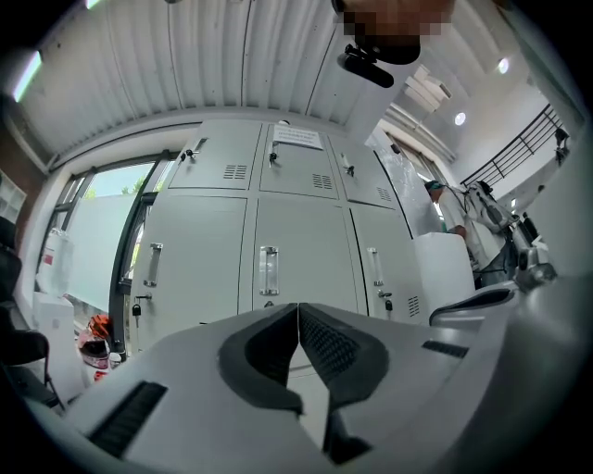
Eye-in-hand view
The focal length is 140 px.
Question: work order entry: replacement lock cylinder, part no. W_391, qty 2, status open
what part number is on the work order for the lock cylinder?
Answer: W_391

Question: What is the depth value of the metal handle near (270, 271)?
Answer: 0.301m

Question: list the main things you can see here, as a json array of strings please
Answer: ["metal lockers", "door handles", "keys", "paper notice", "gripper fingers", "window", "ceiling lights", "black railing", "person in a cap"]

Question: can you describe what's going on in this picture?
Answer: it's a wide fisheye view of an indoor space with a bank of pale metal lockers in the middle and a ridged white ceiling above. a gripper with dark textured fingers sticks out in the foreground. there's a window on the left, and a person in a cap over on the right near a railing up high.

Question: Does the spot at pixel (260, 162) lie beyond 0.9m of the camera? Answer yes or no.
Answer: no

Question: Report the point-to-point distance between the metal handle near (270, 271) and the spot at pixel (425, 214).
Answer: 0.865m

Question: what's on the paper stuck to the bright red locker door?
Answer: the locker door is pale grey, not red, and the writing is too small to read

